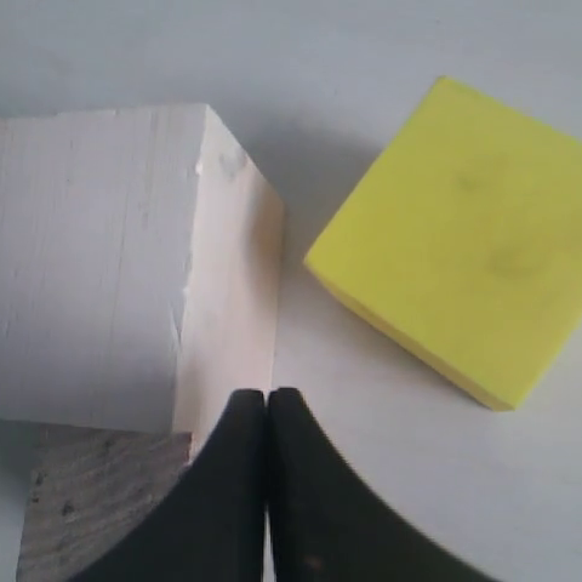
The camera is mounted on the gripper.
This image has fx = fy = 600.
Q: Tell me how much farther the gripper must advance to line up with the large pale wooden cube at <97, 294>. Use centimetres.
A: 3.2 cm
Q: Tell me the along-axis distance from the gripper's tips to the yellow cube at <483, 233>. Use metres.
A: 0.035 m
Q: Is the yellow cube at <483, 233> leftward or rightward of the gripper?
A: Right
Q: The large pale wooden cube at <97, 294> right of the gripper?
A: Nope
